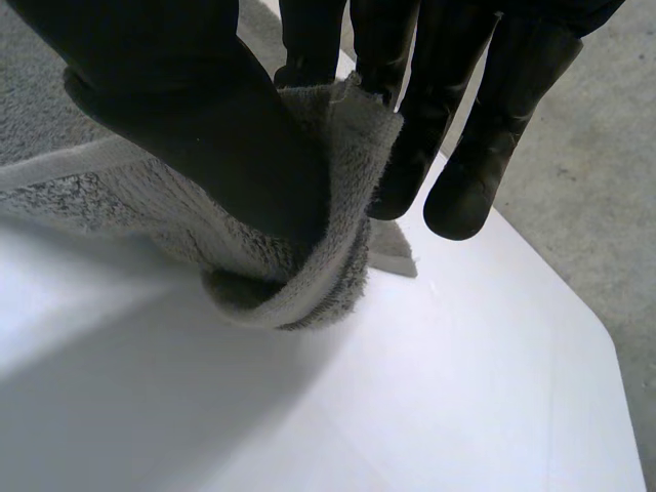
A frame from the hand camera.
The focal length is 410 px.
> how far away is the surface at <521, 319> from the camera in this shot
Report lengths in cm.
42.1
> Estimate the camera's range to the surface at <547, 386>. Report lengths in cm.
36.5
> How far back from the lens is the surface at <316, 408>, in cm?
19.9
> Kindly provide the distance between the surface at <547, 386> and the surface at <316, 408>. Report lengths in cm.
27.1
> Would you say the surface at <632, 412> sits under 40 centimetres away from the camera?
No
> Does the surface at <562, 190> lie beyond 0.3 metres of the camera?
Yes
